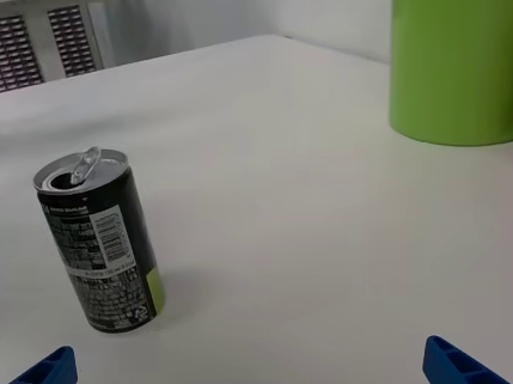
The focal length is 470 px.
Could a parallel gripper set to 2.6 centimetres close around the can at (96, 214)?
No
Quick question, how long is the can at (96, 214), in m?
About 0.111 metres, I think.
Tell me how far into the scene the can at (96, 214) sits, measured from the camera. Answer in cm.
Estimated at 24.7 centimetres.
